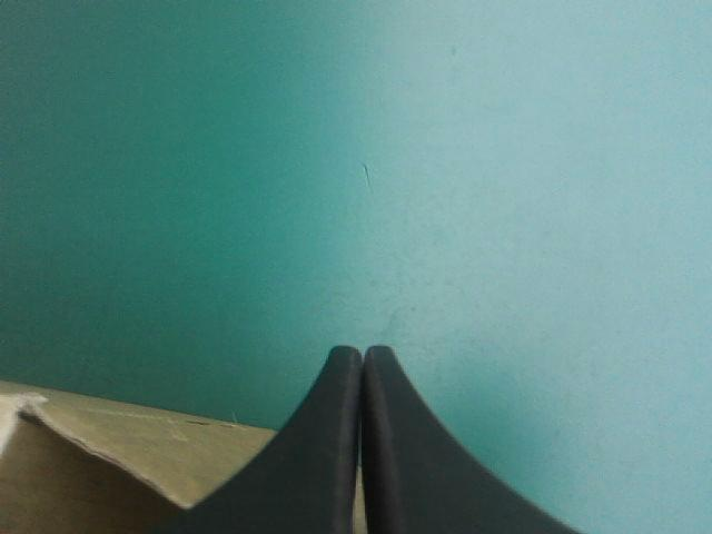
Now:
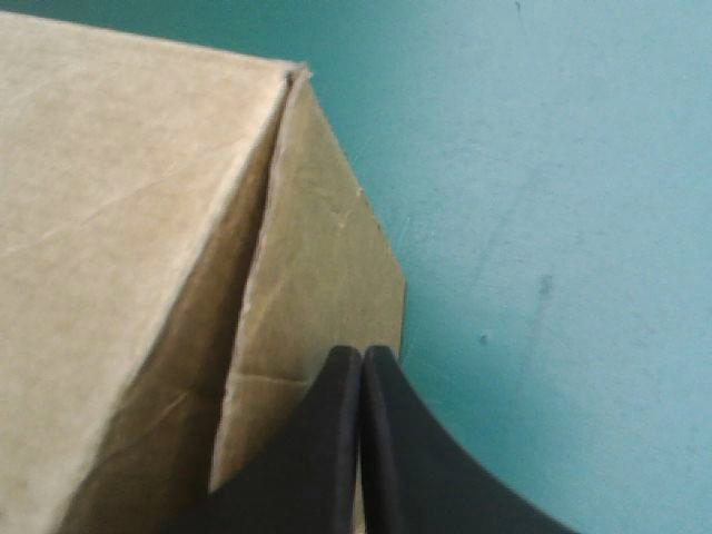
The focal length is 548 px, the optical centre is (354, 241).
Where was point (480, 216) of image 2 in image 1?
hidden
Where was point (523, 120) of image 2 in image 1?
[376, 270]
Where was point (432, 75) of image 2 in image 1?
[294, 236]
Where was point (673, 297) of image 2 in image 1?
[524, 424]
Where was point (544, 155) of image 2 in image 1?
[397, 300]
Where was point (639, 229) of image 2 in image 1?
[486, 362]
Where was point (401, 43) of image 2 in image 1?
[264, 211]
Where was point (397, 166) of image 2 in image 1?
[272, 325]
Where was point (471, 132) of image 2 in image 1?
[332, 286]
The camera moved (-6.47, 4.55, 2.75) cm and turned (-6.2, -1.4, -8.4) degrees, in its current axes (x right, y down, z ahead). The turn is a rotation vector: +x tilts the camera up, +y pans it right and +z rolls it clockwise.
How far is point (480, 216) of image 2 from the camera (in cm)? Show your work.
Same point in image 1: hidden, so can't triangulate
Depth by eye ≈ 27.0 cm
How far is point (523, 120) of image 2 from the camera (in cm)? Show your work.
Same point in image 1: (376, 270)
Lens distortion: small
Corrected for the turn = (376, 270) rotated by (6.2, 1.4, 8.4) degrees = (389, 215)
Parallax in x = 389 - 523 = -134 px
Pixels from centre = 389 - 354 = 35 px
Depth = (focal length × move right - pixels from centre × move ahead) / parallax = (548 × (-6.47) - 35 × 2.75) / (-134) = (-3545.56 - 96.25) / (-134) = -3641.81 / (-134) = 27.2 cm
